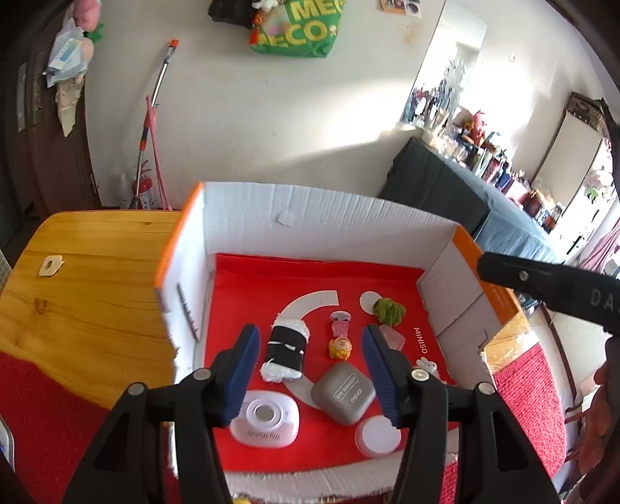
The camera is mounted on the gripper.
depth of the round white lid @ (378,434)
15.8 cm
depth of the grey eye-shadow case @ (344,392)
17.6 cm
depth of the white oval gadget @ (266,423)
13.9 cm
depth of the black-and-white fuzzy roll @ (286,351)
18.9 cm
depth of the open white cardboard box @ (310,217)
22.0 cm
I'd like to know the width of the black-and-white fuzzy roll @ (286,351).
3.2 cm
